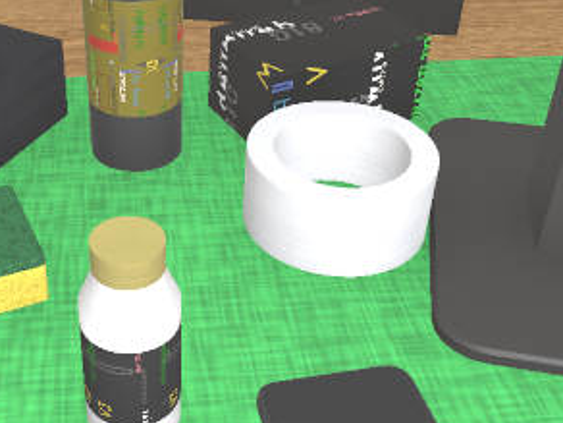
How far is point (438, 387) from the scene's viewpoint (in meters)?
0.426

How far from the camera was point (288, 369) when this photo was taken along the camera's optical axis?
1.396ft

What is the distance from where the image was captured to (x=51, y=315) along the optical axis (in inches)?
17.32

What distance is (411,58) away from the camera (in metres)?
0.587

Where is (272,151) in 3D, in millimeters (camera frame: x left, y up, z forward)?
(5, 33, 489)

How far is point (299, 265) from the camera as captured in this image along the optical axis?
1.586 feet

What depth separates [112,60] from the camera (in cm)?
50.2

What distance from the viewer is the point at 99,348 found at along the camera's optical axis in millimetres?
346

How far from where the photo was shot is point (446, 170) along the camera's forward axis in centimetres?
55.4

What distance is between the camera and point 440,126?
1.956ft
